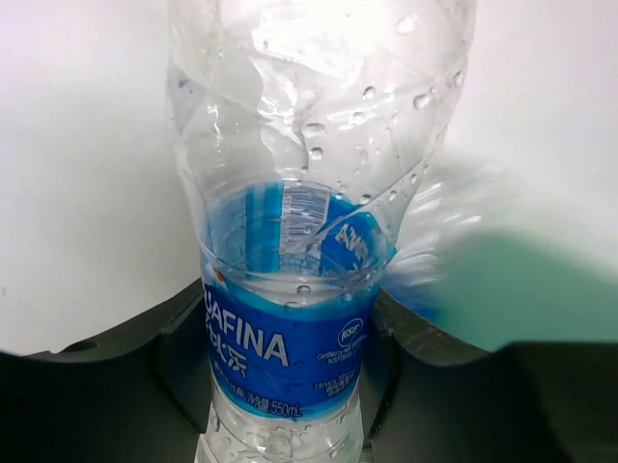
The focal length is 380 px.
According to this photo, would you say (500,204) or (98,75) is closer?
(98,75)

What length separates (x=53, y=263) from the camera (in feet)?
0.904

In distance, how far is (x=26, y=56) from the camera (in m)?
0.236

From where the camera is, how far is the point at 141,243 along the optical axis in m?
0.283

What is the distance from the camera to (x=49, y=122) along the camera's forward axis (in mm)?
248

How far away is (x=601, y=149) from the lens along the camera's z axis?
330mm

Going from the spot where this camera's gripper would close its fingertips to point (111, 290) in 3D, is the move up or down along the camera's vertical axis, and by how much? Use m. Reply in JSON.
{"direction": "down", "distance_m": 0.026}

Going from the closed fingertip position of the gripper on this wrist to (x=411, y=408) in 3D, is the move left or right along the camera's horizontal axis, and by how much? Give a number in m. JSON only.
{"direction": "right", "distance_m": 0.021}

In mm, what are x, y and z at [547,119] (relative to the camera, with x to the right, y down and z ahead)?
(205, -97, 312)

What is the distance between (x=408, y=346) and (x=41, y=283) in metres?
0.296

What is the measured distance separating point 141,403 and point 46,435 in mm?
17

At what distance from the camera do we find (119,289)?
29.0 centimetres

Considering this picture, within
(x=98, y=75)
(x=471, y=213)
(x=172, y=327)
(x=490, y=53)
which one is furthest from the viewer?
(x=471, y=213)

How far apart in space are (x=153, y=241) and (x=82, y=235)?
49mm

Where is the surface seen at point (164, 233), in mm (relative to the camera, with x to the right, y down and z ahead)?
(-103, -1, 284)

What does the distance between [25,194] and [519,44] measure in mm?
379

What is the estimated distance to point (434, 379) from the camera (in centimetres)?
4.5

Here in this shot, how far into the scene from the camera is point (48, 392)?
43 millimetres

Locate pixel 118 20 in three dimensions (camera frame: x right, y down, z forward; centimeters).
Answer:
(-11.7, -13.7, 23.9)

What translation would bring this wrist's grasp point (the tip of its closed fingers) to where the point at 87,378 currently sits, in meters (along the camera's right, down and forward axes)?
(-0.022, 0.001, -0.102)

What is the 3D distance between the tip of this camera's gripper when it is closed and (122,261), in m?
0.187

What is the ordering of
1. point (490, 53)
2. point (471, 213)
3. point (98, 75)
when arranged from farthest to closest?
point (471, 213) > point (490, 53) > point (98, 75)

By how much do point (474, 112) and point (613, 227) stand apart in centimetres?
19.3

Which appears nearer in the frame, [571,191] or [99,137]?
[99,137]

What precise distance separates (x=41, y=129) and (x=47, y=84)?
3.0cm

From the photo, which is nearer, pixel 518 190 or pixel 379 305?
pixel 379 305

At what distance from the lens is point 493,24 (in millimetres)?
281
